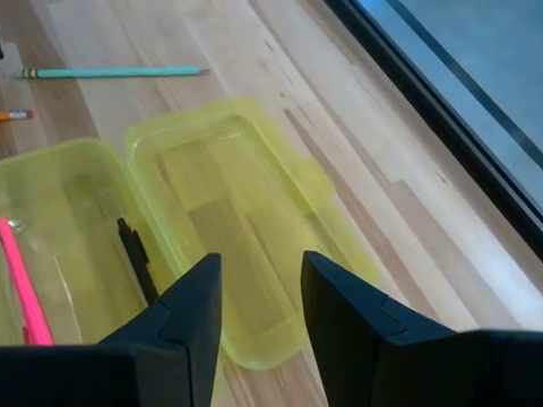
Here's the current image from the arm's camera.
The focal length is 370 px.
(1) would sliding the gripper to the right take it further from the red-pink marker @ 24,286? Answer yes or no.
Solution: yes
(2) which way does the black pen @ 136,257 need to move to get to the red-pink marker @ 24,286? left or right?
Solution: left
